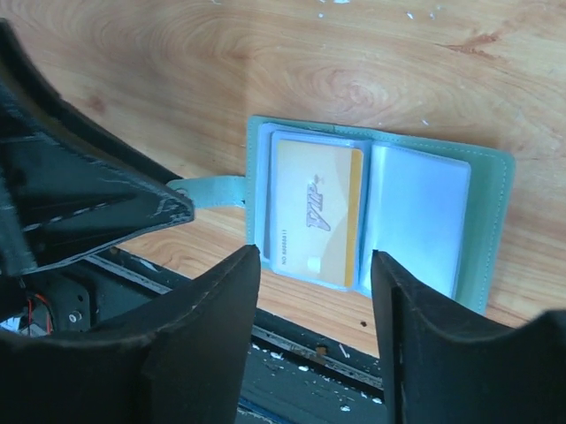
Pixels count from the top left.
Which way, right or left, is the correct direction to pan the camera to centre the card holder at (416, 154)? right
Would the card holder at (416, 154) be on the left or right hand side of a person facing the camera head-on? left
